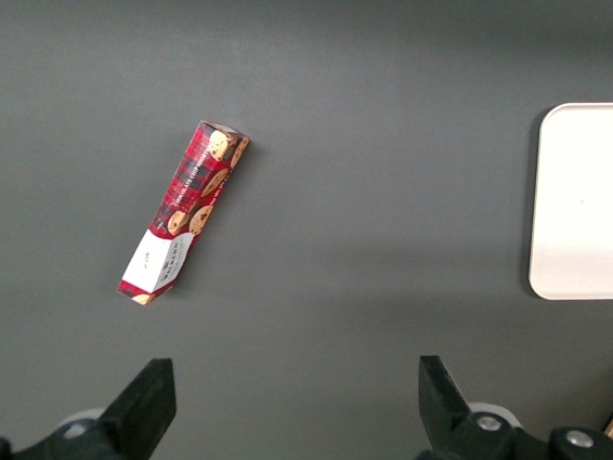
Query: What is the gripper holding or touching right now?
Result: Nothing, it's empty.
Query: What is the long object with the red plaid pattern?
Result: It is a cookie box.
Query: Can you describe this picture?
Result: A long red plaid box with cookies printed on it lies on a plain grey surface, with part of a white rounded-corner object at the right and two black gripper fingers along the bottom.
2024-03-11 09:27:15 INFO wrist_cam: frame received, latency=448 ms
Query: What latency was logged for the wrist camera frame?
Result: The logged latency was 448 ms.
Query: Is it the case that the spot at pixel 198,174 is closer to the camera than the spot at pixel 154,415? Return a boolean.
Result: False
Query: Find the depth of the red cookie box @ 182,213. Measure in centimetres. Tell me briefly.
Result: About 47.1cm from the camera.
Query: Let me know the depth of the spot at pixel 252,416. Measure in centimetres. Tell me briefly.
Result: 60.3cm, roughly.
